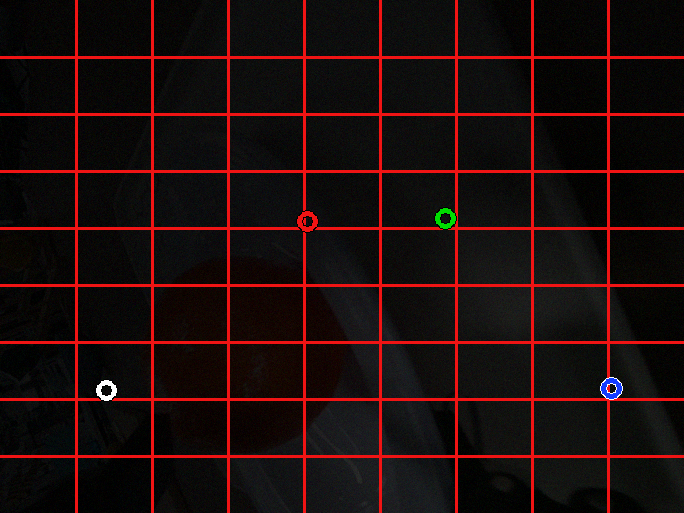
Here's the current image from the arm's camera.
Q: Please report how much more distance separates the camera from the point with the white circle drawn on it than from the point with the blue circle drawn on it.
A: 86.9 centimeters
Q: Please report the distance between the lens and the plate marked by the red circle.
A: 12.1 centimeters
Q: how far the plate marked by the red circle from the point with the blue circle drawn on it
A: 9.0 centimeters
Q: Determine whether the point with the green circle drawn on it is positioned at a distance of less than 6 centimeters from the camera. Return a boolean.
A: False
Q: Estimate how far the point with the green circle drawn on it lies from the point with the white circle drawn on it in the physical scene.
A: 105.3 centimeters
